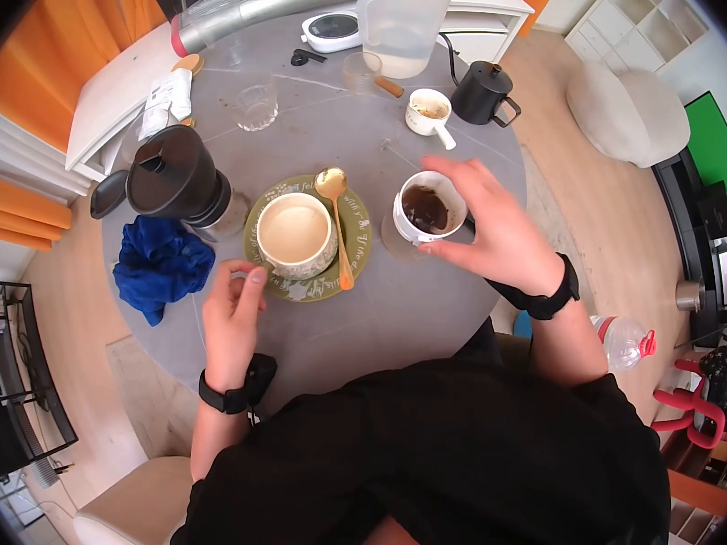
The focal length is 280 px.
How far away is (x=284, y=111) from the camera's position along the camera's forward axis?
15.26 inches

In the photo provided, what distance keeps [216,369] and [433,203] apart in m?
0.286

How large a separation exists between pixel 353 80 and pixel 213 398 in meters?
0.490

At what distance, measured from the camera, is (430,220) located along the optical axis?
29.0 cm

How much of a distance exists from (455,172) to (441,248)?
69 mm

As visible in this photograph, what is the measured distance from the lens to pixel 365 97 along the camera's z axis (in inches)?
15.54

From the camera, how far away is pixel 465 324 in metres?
0.365

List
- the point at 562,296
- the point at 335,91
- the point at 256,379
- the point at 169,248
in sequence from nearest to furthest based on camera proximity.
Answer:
the point at 562,296 → the point at 256,379 → the point at 169,248 → the point at 335,91

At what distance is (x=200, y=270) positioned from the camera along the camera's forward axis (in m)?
0.343

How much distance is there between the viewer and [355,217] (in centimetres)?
34.8

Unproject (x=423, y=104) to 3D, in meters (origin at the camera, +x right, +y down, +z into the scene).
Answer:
(0.092, -0.264, 0.377)

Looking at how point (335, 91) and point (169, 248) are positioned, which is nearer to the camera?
point (169, 248)

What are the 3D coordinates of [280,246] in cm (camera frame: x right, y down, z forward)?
(-9.9, -3.1, 32.6)

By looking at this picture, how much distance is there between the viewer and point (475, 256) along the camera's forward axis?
223 millimetres

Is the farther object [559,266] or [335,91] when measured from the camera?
[335,91]

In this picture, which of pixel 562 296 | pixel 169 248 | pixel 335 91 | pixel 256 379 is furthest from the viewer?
pixel 335 91

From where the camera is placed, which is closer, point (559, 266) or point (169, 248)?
point (559, 266)

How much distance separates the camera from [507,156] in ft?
1.281

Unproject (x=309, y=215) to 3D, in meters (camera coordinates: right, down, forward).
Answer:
(-0.068, -0.073, 0.350)

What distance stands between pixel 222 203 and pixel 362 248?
17.6 centimetres

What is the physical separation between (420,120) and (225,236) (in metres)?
0.321

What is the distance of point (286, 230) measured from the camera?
1.092 feet

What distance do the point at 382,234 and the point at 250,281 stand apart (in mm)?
183
